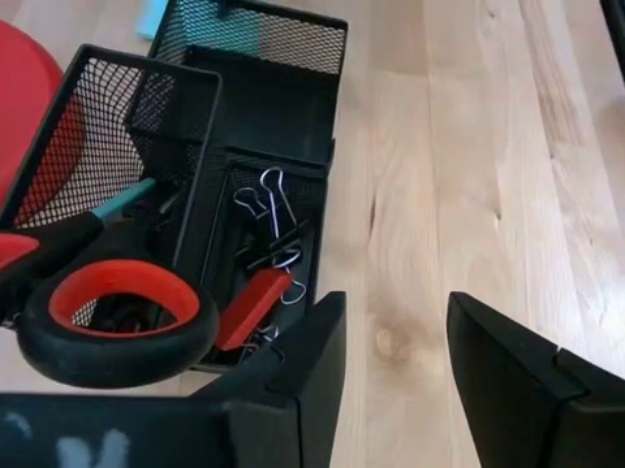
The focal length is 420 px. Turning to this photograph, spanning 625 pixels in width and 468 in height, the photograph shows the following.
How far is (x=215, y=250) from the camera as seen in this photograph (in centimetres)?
23.0

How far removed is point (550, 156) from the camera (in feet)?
0.988

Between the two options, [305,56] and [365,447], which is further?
[305,56]

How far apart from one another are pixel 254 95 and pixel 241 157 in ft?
0.185

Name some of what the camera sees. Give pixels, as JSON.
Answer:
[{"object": "teal pen", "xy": [121, 206]}]

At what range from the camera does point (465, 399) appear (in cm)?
8.7

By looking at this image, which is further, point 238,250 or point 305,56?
point 305,56

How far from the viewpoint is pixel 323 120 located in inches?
10.23

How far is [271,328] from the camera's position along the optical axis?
223mm

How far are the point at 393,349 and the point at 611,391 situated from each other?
17.7 cm

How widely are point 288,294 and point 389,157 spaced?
0.116 m

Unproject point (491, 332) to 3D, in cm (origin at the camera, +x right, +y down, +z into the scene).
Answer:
(3.3, 1.8, 7.6)

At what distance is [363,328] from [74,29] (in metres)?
0.266

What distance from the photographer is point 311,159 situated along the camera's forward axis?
0.246 meters

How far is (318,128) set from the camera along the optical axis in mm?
258

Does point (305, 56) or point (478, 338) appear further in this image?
point (305, 56)

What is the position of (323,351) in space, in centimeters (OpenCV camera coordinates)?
(0.2, 2.0, 7.3)

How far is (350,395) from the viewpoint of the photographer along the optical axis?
8.43 inches
